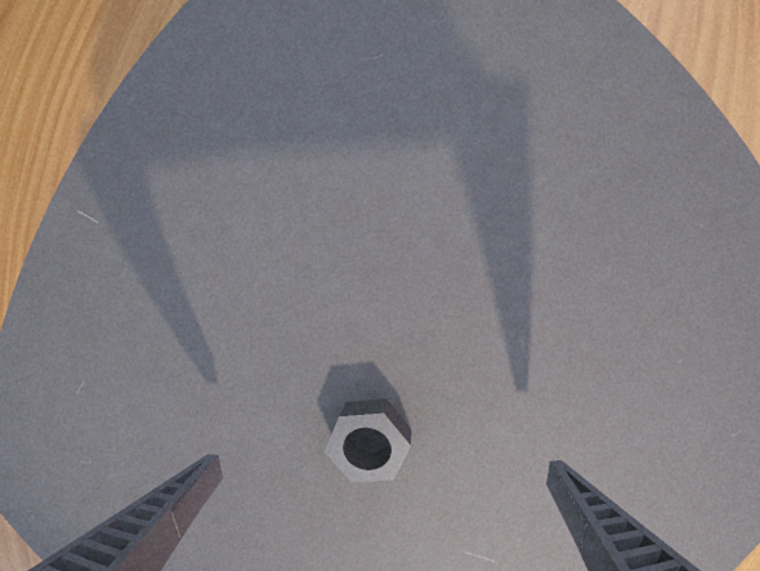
- alignment offset from the gripper's centerline to the point at [166, 276] (mm): left by 83; up by 61
- wrist-cam TCP alignment to the point at [258, 166] (mm): left by 43; up by 99
- in-plane offset from the tool axis to the point at [634, 195] (mm): right by 91; up by 91
- fingertips to the nut along approach axis (mm): 19
